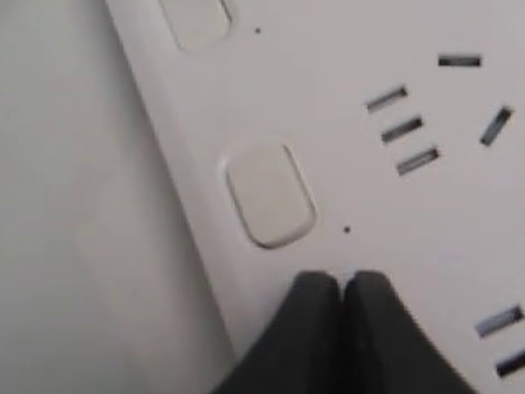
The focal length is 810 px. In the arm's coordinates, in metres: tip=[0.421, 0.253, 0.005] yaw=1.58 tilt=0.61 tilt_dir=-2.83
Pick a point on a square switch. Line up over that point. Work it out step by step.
Square switch: at (268, 194)
Where the gripper would land: (365, 371)
Error right in the picture: about -0.015 m
Error up in the picture: about 0.029 m
Picture right, in the arm's axes = (cos(yaw), sin(yaw)) = (cos(1.58), sin(1.58)) = (-0.009, 1.000)
Picture up, in the arm's axes = (-sin(yaw), cos(yaw)) = (-1.000, -0.009)
Move = error right * picture right + error up * picture up = -0.015 * (-0.009, 1.000) + 0.029 * (-1.000, -0.009) = (-0.029, -0.015) m
New position = tip + move = (0.421, 0.253) + (-0.029, -0.015) = (0.392, 0.238) m
Distance to move = sqrt((-0.029)^2 + (-0.015)^2) = 0.033 m
Lined up before moving (within 0.02 m)? 0.033 >= 0.02, so no
